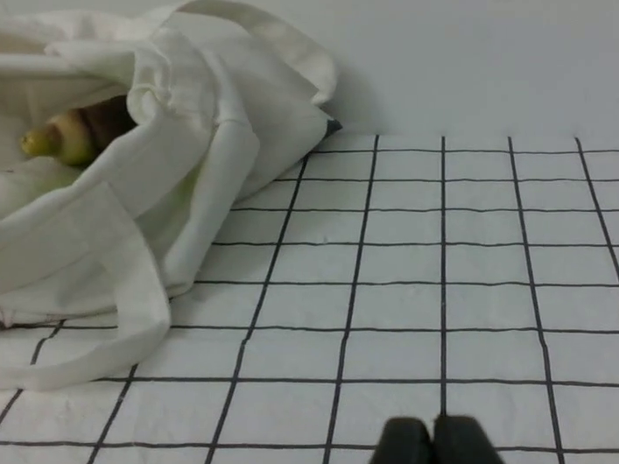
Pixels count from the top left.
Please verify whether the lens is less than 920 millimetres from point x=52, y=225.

Yes.

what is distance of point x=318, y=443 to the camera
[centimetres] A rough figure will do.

Approximately 32 centimetres.

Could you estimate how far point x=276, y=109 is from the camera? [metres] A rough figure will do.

Roughly 0.50 metres.

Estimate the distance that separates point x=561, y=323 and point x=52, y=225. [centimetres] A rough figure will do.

The distance is about 24 centimetres.

